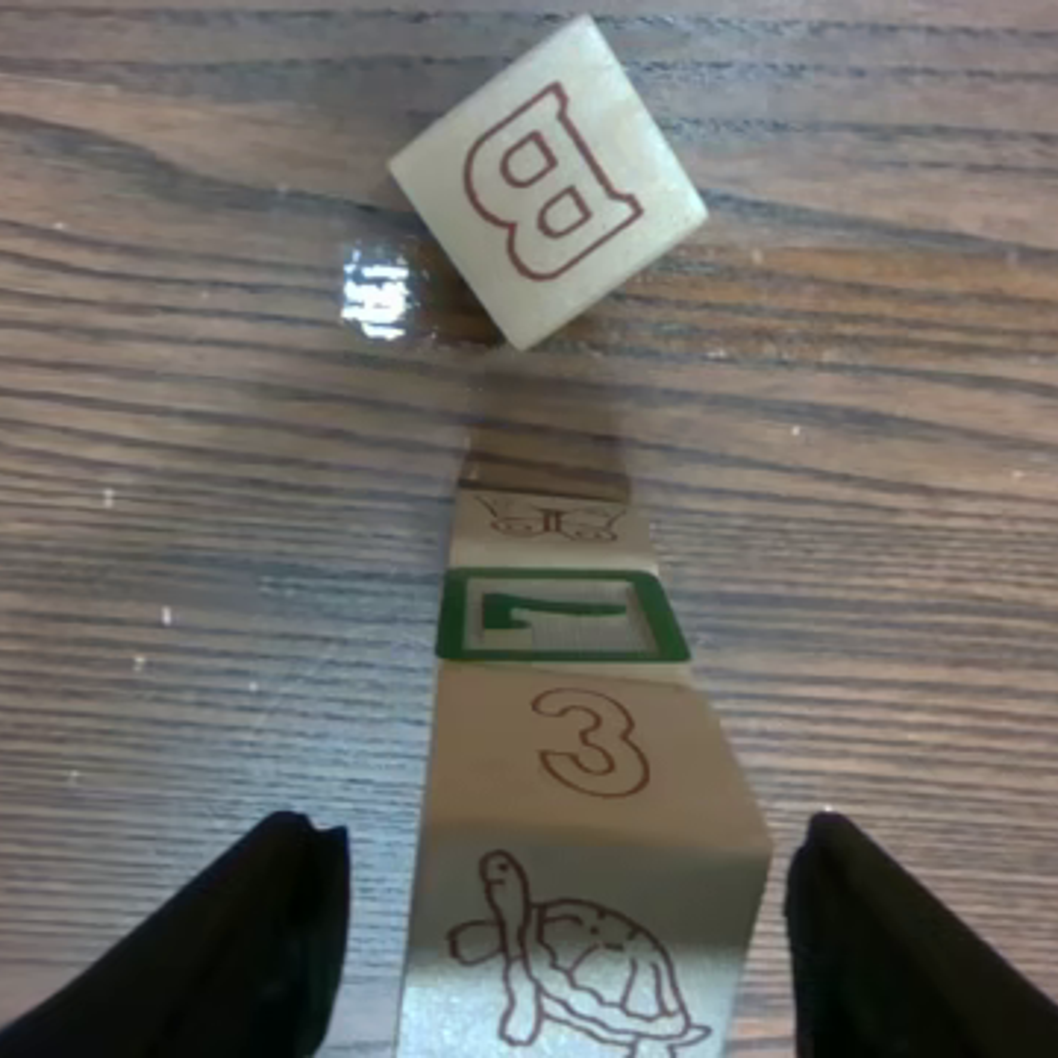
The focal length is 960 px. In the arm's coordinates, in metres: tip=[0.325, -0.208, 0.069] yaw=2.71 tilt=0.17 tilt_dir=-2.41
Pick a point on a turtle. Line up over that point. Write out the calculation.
Turtle: pixel (586, 968)
Spot straight below the gripper: (525, 868)
Offset right in the image ≈ 0.004 m
Offset up in the image ≈ 0.000 m
Image right, in the arm's axes = (cos(yaw), sin(yaw)) = (cos(2.71), sin(2.71)) = (-0.908, 0.418)
Image up, in the arm's axes = (-sin(yaw), cos(yaw)) = (-0.418, -0.908)
Move = offset right * image right + offset up * image up = 0.004 * (-0.908, 0.418) + 0.000 * (-0.418, -0.908) = (-0.004, 0.002) m
New position = tip + move = (0.325, -0.208) + (-0.004, 0.002) = (0.321, -0.206) m
Distance to move = sqrt((-0.004)^2 + 0.002^2) = 0.004 m
Lined up to begin with (within 0.02 m)? 0.004 < 0.02, so yes
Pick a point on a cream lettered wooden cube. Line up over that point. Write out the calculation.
Cream lettered wooden cube: pixel (542, 177)
Spot straight below the gripper: (525, 868)
Offset right in the image ≈ 0.004 m
Offset up in the image ≈ 0.068 m
Image right, in the arm's axes = (cos(yaw), sin(yaw)) = (cos(2.71), sin(2.71)) = (-0.908, 0.418)
Image up, in the arm's axes = (-sin(yaw), cos(yaw)) = (-0.418, -0.908)
Move = offset right * image right + offset up * image up = 0.004 * (-0.908, 0.418) + 0.068 * (-0.418, -0.908) = (-0.032, -0.060) m
New position = tip + move = (0.325, -0.208) + (-0.032, -0.060) = (0.293, -0.268) m
Distance to move = sqrt((-0.032)^2 + (-0.060)^2) = 0.068 m
Lined up to begin with (within 0.02 m)? 0.068 >= 0.02, so no
